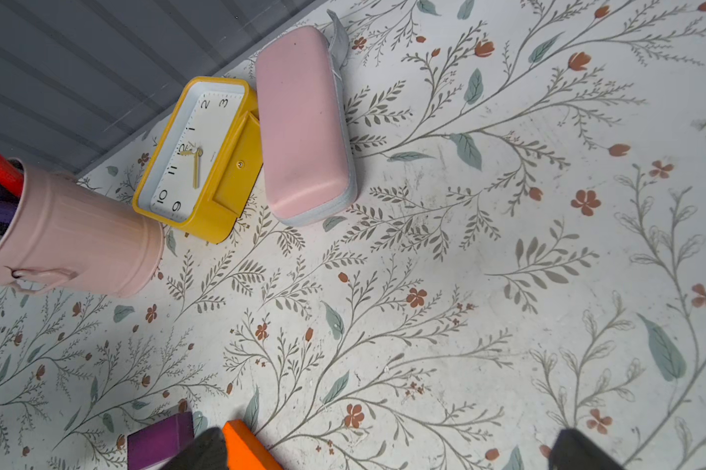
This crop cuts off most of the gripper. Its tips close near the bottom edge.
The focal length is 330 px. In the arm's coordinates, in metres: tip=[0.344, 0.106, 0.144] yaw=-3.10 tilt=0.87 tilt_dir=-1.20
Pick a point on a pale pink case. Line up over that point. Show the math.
Pale pink case: pixel (302, 125)
Where the gripper would land: (471, 412)
Gap right in the picture ≈ -0.116 m
Gap up in the picture ≈ 0.200 m
Picture right, in the arm's axes = (cos(yaw), sin(yaw)) = (cos(-3.10), sin(-3.10)) = (-0.999, -0.042)
Picture up, in the arm's axes = (-sin(yaw), cos(yaw)) = (0.042, -0.999)
Move = gap right × picture right + gap up × picture up = -0.116 × (-0.999, -0.042) + 0.200 × (0.042, -0.999) = (0.124, -0.195) m
New position = tip + move = (0.344, 0.106) + (0.124, -0.195) = (0.468, -0.089) m
Distance to move = √(0.124² + (-0.195)²) = 0.231 m
Lined up before moving (within 0.02 m)? 0.231 ≥ 0.02, so no
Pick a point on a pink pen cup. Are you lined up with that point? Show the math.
Pink pen cup: pixel (72, 232)
Where the gripper would land: (471, 412)
Gap right in the picture ≈ -0.315 m
Gap up in the picture ≈ 0.125 m
Picture right, in the arm's axes = (cos(yaw), sin(yaw)) = (cos(-3.10), sin(-3.10)) = (-0.999, -0.042)
Picture up, in the arm's axes = (-sin(yaw), cos(yaw)) = (0.042, -0.999)
Move = gap right × picture right + gap up × picture up = -0.315 × (-0.999, -0.042) + 0.125 × (0.042, -0.999) = (0.320, -0.112) m
New position = tip + move = (0.344, 0.106) + (0.320, -0.112) = (0.664, -0.006) m
Distance to move = √(0.320² + (-0.112)²) = 0.339 m
Lined up (within 0.02 m)? 0.339 ≥ 0.02, so no
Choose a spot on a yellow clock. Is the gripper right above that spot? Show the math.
Yellow clock: pixel (201, 156)
Where the gripper would land: (471, 412)
Gap right in the picture ≈ -0.242 m
Gap up in the picture ≈ 0.210 m
Picture right, in the arm's axes = (cos(yaw), sin(yaw)) = (cos(-3.10), sin(-3.10)) = (-0.999, -0.042)
Picture up, in the arm's axes = (-sin(yaw), cos(yaw)) = (0.042, -0.999)
Move = gap right × picture right + gap up × picture up = -0.242 × (-0.999, -0.042) + 0.210 × (0.042, -0.999) = (0.251, -0.200) m
New position = tip + move = (0.344, 0.106) + (0.251, -0.200) = (0.595, -0.094) m
Distance to move = √(0.251² + (-0.200)²) = 0.321 m
Lined up (within 0.02 m)? 0.321 ≥ 0.02, so no
